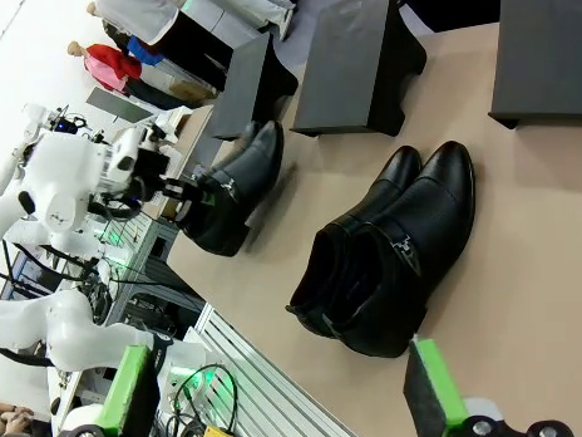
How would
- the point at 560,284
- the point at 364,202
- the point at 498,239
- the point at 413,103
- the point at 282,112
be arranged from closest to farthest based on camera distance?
the point at 560,284
the point at 498,239
the point at 364,202
the point at 413,103
the point at 282,112

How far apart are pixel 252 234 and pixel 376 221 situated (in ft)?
1.41

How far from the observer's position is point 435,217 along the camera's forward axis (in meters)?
0.48

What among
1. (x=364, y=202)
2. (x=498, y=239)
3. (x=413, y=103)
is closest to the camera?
(x=498, y=239)

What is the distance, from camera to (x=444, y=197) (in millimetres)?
489

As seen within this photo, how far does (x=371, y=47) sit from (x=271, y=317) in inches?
17.62

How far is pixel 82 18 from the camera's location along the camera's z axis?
325.5cm

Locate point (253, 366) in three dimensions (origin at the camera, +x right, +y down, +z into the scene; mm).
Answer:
(-77, 314, 933)

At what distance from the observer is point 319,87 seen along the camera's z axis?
0.76m

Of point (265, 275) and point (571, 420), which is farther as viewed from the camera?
point (265, 275)

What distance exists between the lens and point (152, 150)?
30.54 inches

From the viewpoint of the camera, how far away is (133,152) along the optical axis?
2.350ft

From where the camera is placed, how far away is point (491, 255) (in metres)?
0.45

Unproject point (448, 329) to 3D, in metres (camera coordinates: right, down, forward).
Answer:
(0.169, 0.117, 0.457)

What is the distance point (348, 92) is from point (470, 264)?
1.130 ft

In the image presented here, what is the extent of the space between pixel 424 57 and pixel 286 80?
437 mm

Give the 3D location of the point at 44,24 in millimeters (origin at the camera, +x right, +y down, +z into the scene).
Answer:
(-1994, -1610, 3105)

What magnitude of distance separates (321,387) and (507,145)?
37.8cm

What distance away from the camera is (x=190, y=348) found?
1096 mm

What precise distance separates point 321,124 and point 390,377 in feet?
1.38

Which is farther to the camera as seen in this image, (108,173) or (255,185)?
(255,185)

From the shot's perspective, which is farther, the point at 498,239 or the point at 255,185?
the point at 255,185

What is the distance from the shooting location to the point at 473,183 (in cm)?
50.1
